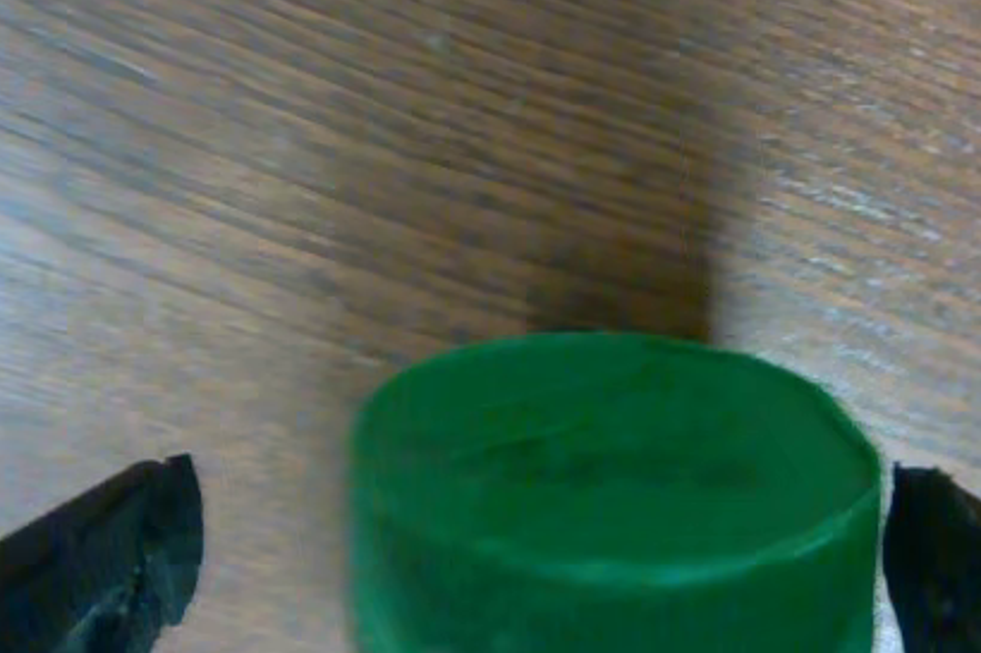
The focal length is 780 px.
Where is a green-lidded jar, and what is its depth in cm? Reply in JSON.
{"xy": [618, 484], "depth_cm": 9.3}
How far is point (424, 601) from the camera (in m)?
0.087
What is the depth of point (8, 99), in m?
0.129
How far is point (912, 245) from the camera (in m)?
0.133
